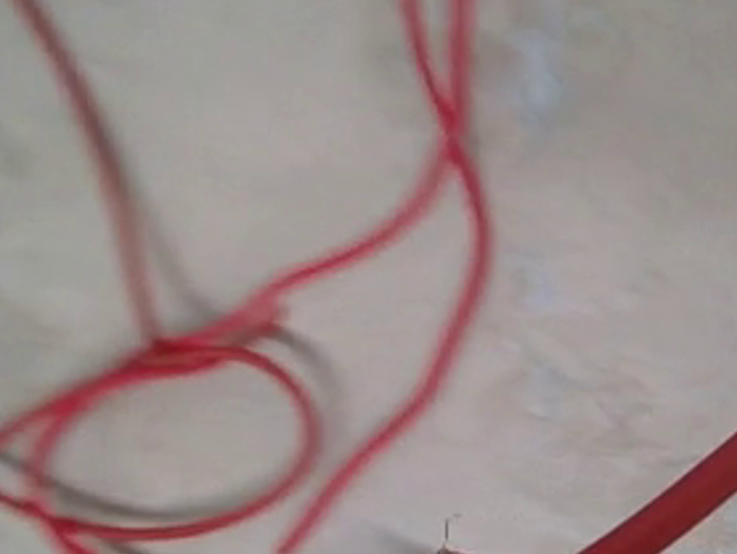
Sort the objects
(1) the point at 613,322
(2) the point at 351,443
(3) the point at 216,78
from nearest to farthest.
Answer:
1. (1) the point at 613,322
2. (2) the point at 351,443
3. (3) the point at 216,78

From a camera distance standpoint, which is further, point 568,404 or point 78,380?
point 78,380

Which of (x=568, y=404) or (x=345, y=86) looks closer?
(x=568, y=404)

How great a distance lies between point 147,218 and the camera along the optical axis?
26.5 cm

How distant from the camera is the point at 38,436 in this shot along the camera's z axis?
10.84 inches

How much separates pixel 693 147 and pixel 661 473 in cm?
6.7

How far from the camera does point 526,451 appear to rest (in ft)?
0.727

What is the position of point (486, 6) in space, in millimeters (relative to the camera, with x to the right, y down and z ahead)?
(26, -59, 232)

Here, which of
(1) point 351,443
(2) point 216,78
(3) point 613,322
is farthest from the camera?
(2) point 216,78

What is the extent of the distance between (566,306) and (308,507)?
0.077m

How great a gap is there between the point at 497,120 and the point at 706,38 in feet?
0.154

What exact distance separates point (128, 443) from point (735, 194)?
0.157m

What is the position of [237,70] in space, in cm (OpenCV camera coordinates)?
(-3.0, -4.9, 25.7)

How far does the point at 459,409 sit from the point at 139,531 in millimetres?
90

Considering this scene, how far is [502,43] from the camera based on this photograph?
0.754 ft

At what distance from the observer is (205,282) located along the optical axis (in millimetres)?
258

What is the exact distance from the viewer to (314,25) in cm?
24.9

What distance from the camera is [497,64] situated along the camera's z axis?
230 mm

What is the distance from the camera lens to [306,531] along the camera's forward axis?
9.54 inches

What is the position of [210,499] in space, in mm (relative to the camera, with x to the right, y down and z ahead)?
(-38, 54, 253)

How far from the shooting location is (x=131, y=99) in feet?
0.883

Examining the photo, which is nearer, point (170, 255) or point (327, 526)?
point (327, 526)

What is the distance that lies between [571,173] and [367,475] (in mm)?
81
